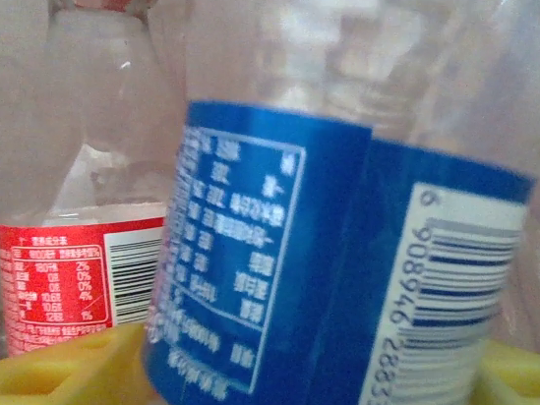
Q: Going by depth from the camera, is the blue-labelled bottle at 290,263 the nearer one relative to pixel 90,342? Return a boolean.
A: True
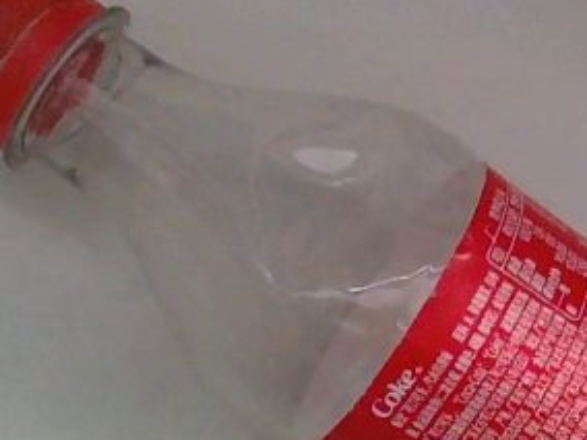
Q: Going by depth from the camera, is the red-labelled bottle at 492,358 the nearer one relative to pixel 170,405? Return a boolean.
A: True
